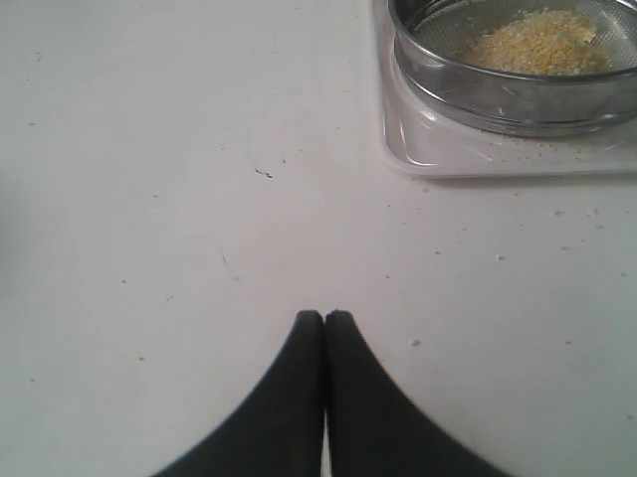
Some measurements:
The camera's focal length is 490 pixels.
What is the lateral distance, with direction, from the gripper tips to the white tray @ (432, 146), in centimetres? 7 cm right.
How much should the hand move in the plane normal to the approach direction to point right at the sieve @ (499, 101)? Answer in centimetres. 11 cm right and 3 cm up.
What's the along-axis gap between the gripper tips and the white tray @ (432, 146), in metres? 0.22 m.
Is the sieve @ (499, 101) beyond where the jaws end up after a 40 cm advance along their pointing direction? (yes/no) No.
